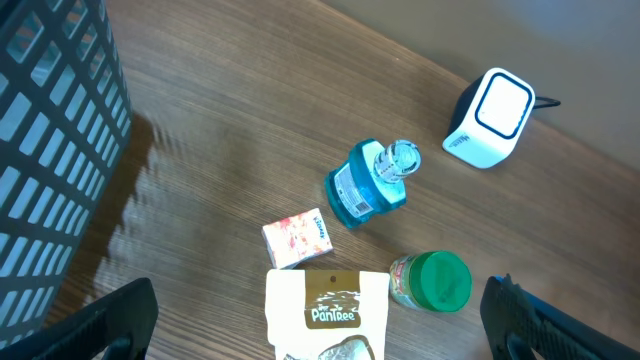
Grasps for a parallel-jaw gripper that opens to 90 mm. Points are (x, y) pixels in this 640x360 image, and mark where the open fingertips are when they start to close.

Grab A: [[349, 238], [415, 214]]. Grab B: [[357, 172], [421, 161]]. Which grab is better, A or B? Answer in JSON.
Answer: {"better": "B", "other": "misses"}

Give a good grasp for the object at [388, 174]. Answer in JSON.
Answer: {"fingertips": [[378, 133], [409, 199]]}

